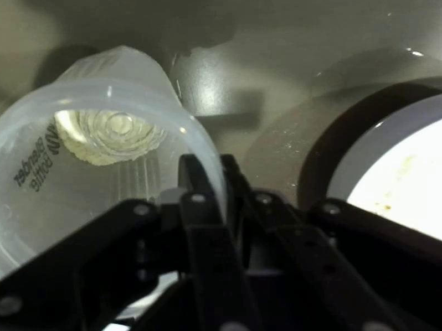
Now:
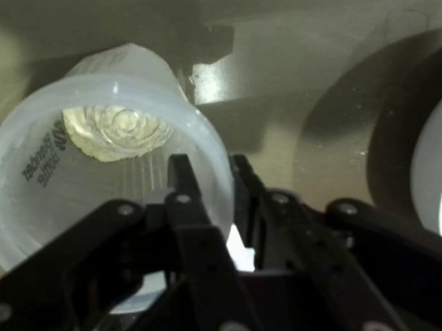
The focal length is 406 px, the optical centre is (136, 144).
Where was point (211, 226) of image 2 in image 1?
on the gripper
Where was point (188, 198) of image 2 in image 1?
on the gripper
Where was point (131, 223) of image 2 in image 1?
on the gripper
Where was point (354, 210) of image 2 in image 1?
on the gripper
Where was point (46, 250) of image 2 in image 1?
on the gripper
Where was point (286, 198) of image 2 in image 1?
on the gripper
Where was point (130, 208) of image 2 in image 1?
on the gripper
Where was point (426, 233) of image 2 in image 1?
on the gripper
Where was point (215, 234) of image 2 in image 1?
on the gripper
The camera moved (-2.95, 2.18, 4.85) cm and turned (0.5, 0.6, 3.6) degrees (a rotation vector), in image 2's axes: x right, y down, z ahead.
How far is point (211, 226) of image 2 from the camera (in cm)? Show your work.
Match in image 1: it moves with the camera, so can't triangulate
Estimated depth ≈ 10.5 cm
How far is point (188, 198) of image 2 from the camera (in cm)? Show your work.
Match in image 1: it moves with the camera, so can't triangulate
Estimated depth ≈ 12.8 cm
